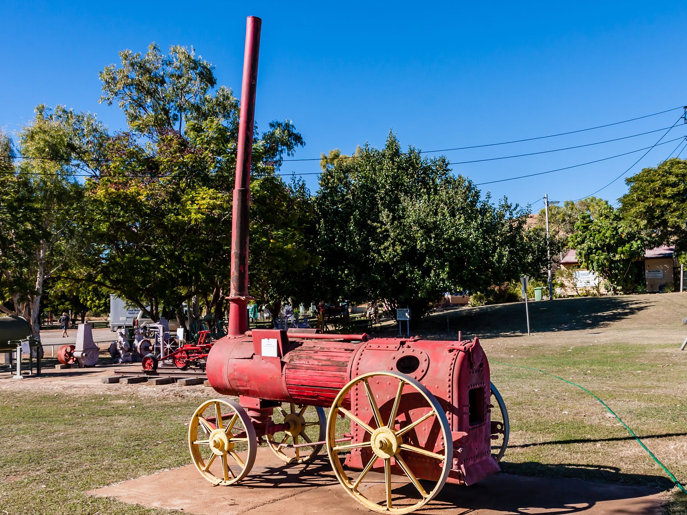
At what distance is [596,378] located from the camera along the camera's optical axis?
13689 mm

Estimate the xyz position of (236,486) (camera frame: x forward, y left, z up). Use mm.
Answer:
(6507, 1147, -2452)

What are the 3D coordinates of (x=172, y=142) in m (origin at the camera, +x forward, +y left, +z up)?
(25.71, 7.24, 4.87)

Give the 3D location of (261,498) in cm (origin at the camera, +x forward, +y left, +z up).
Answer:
(602, 82, -240)

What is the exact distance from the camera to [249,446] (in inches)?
250

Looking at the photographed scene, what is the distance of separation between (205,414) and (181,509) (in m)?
5.78

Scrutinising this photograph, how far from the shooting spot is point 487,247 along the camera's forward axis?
91.8ft

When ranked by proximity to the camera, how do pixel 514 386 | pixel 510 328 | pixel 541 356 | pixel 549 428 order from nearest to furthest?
pixel 549 428 → pixel 514 386 → pixel 541 356 → pixel 510 328

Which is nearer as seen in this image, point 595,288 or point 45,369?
point 45,369

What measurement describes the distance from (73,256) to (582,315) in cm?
2482

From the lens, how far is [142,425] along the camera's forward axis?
9.87m

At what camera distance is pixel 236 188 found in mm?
8389

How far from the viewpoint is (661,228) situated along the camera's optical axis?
43538mm

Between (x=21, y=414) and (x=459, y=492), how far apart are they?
8.86 meters

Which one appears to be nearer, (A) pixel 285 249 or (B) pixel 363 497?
(B) pixel 363 497

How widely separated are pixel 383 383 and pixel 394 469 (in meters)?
1.59

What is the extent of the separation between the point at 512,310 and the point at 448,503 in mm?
30742

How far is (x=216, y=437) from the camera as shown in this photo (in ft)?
21.6

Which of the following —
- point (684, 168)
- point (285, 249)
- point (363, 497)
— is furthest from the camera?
point (684, 168)

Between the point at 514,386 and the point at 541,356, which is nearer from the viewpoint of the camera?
the point at 514,386

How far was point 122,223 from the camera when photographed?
2440 centimetres

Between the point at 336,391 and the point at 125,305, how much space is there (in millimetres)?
29373

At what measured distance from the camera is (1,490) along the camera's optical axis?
6.42m
